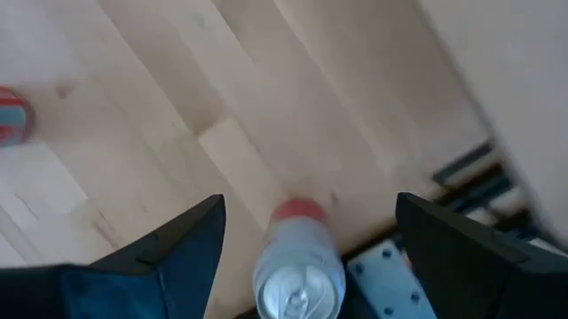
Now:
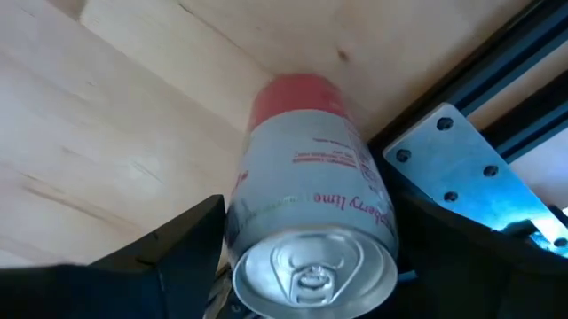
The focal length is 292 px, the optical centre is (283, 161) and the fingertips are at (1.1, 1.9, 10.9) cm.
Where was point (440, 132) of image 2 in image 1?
[384, 259]
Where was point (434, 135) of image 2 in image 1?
[379, 260]
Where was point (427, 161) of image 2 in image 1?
[374, 278]
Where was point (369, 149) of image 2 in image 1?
[341, 258]
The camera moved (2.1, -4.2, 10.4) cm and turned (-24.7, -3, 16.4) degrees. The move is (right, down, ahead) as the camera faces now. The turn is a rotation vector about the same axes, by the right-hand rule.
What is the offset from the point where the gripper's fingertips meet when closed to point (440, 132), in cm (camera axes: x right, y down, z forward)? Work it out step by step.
Match in image 1: (384, 259)
Lens distortion: small
Without the rotation = (384, 259) rotated by (24.7, 3, -16.4) degrees = (404, 98)
Disparity in x = 404 − 440 = -36 px
Pixels from centre = 404 − 283 = 121 px
Depth = (focal length × move right − pixels from centre × move ahead) ÷ disparity = (292 × 2.1 − 121 × 10.4) ÷ (-36) = (613.2 − 1258.4) ÷ (-36) = -645.2 ÷ (-36) = 17.9 cm
Right of the camera = (x − centre x) × depth ÷ focal length = (440 − 283) × 17.9 ÷ 292 = 9.6 cm
Down from the camera = (y − centre y) × depth ÷ focal length = (132 − 161) × 17.9 ÷ 292 = -1.8 cm
From the fingertips = (right, down, depth) − fingertips = (9.6, -1.8, 17.9) − (1.1, 1.9, 10.9) = (8.5, -3.7, 7.0) cm
Is that point where the fingertips would close? no
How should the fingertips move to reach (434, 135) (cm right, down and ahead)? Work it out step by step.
Match in image 1: (379, 260)
Lens distortion: small
Without the rotation = (379, 260) rotated by (24.7, 3, -16.4) degrees = (399, 100)
Disparity in x = 399 − 434 = -35 px
Pixels from centre = 399 − 283 = 116 px
Depth = (focal length × move right − pixels from centre × move ahead) ÷ disparity = (292 × 2.1 − 116 × 10.4) ÷ (-35) = (613.2 − 1206.4) ÷ (-35) = -593.2 ÷ (-35) = 16.9 cm
Right of the camera = (x − centre x) × depth ÷ focal length = (434 − 283) × 16.9 ÷ 292 = 8.7 cm
Down from the camera = (y − centre y) × depth ÷ focal length = (135 − 161) × 16.9 ÷ 292 = -1.5 cm
From the fingertips = (right, down, depth) − fingertips = (8.7, -1.5, 16.9) − (1.1, 1.9, 10.9) = (7.6, -3.4, 6.0) cm
Is that point where the fingertips would close? no
